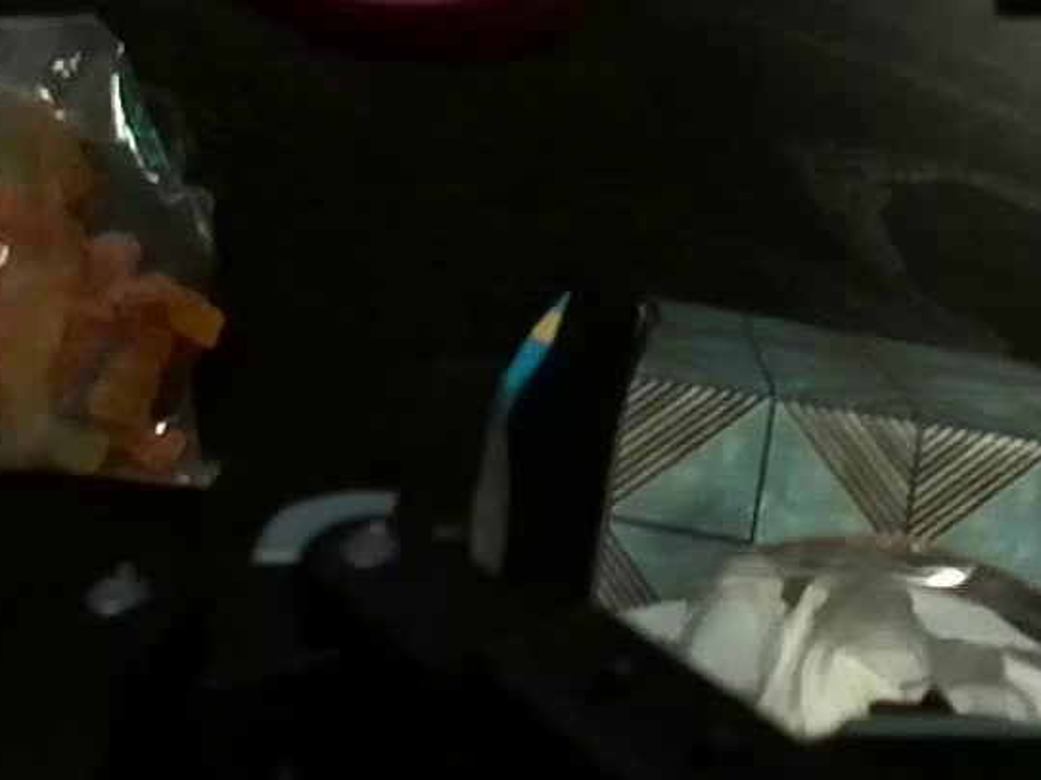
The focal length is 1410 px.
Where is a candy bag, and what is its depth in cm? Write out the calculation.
Location: (58, 330)
Edges: (25, 18), (69, 472)
Size in the image = √((69 - 25)² + (472 - 18)²) = 456 px
Real size ≈ 12.0 cm
Distance from the camera = focal length · real size / size in the image = 1410 · 12.0 / 456 = 37.1 cm
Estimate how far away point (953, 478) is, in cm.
26.1
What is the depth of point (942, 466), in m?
0.26
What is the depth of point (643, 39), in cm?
38.5
